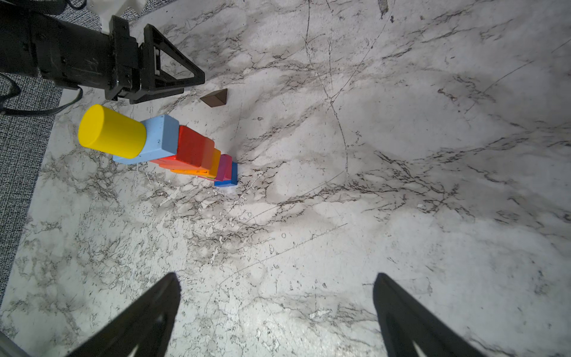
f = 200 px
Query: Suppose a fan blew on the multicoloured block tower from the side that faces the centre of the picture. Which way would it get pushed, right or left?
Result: left
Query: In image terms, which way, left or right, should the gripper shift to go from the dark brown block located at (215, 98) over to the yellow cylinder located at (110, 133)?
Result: left
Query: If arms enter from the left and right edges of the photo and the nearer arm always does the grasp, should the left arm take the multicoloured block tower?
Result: yes
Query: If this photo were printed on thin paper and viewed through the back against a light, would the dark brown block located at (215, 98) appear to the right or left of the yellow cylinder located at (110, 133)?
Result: left
